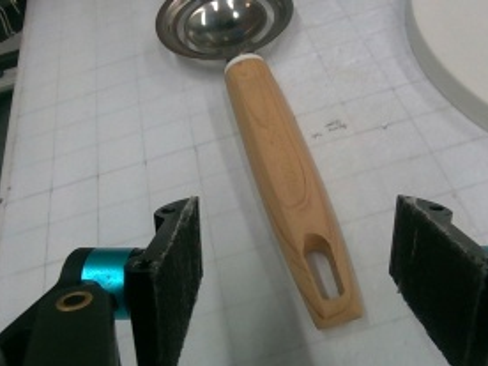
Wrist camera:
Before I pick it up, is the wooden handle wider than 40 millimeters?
No.

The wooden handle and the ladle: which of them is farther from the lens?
The ladle.

